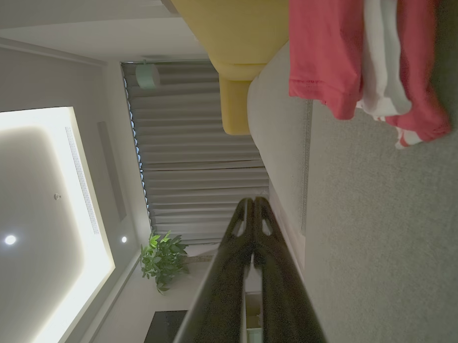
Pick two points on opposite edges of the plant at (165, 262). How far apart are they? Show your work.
Physical size ≈ 58.2 cm
Edges: (141, 265), (184, 261)
Size in pixels = √((184 − 141)² + (265 − 261)²) = 43 px
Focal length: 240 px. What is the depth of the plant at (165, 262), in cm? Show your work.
Distance from the camera = focal length × physical size / size in pixels = 240 × 58.2 / 43 = 324.8 cm
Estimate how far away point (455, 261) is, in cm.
12.7
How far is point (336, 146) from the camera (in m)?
0.266
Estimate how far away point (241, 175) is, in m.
3.843
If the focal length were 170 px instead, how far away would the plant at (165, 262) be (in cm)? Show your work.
Distance from the camera = focal length × physical size / size in pixels = 170 × 58.2 / 43 = 230.1 cm
